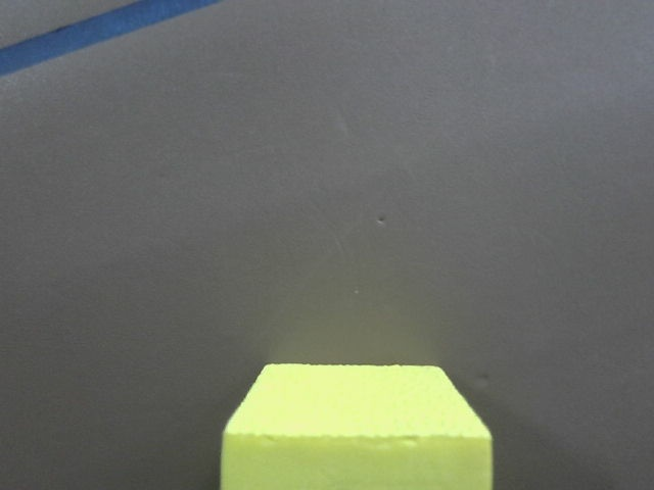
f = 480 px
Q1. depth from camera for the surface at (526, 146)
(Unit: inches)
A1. Maybe 6.5 inches.

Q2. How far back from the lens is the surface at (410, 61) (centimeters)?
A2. The depth is 16.7 centimeters.

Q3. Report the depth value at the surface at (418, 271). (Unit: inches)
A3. The camera is 6.5 inches from the surface at (418, 271).

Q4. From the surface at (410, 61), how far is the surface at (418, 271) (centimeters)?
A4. About 7.3 centimeters apart.

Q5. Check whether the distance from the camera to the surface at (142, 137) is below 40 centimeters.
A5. yes

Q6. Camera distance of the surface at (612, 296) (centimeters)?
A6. I'd say 16.3 centimeters.

